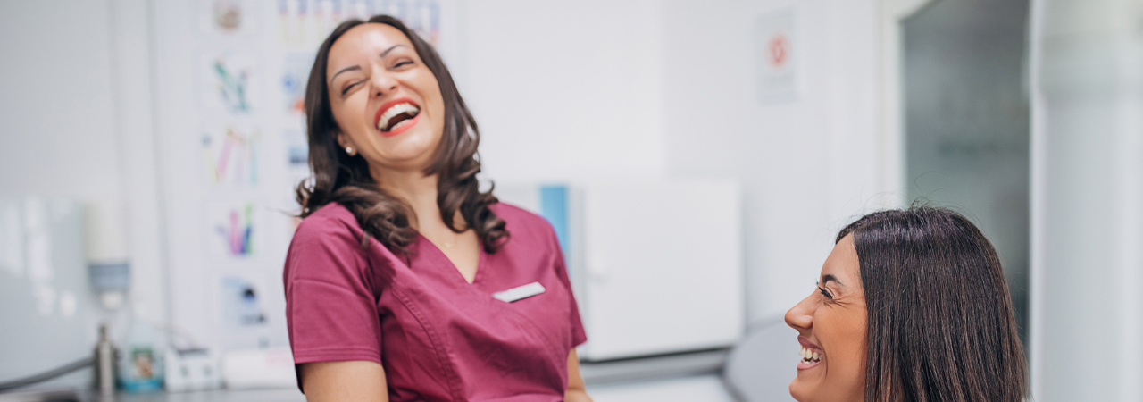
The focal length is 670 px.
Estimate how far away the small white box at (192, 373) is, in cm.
175.2
